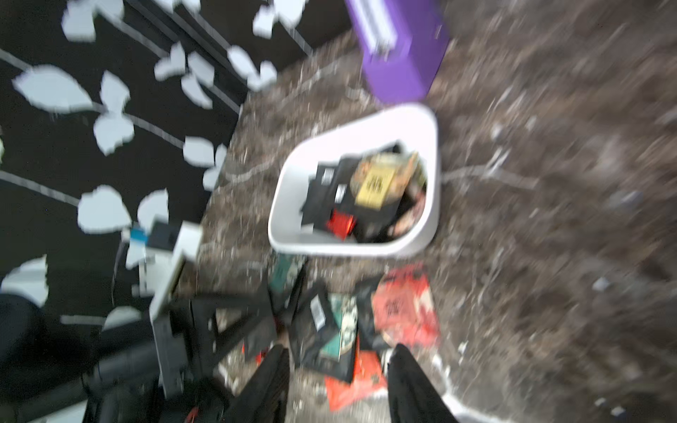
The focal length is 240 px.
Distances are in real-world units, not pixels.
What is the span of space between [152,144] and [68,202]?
0.687 ft

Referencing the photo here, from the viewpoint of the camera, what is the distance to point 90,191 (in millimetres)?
539

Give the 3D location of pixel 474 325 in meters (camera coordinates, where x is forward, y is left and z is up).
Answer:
(0.222, -0.131, -0.094)

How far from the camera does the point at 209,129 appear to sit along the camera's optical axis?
28.97 inches

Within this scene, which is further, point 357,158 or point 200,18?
point 200,18

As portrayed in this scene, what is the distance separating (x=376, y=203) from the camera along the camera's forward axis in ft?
0.916

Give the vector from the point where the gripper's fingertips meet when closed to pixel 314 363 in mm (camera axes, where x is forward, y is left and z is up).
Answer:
(213, 26, -127)

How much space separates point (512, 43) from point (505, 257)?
25.2cm

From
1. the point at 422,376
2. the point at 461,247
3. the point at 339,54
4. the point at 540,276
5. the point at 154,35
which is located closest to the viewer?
the point at 422,376

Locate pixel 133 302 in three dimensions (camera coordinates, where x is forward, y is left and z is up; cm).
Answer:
(59.4, 50.3, -20.0)

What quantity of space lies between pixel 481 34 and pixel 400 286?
1.103 feet

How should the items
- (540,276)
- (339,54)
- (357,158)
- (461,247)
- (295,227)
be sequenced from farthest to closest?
(339,54) > (295,227) > (357,158) > (461,247) > (540,276)

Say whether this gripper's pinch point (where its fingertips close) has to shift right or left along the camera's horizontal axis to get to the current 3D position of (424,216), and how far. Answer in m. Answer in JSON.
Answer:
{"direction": "right", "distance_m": 0.082}

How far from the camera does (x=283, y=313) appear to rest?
35.9 centimetres

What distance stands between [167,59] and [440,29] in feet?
2.305

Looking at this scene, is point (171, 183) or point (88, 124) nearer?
point (88, 124)

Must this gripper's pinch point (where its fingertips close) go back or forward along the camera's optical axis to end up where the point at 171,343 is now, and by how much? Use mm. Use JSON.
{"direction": "forward", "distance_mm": 114}

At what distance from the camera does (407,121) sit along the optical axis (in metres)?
0.283

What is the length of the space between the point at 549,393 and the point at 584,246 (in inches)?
4.41

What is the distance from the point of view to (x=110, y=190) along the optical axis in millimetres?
564

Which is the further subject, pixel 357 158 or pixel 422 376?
pixel 357 158

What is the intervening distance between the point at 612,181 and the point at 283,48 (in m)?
0.699

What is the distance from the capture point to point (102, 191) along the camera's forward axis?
1.819 ft

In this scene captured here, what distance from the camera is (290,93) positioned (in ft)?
2.022

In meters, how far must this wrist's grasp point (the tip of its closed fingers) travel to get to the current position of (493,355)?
0.188

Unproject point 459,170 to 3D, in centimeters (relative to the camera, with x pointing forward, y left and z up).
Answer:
(28.0, -14.7, 5.1)

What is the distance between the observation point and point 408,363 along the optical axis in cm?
7.6
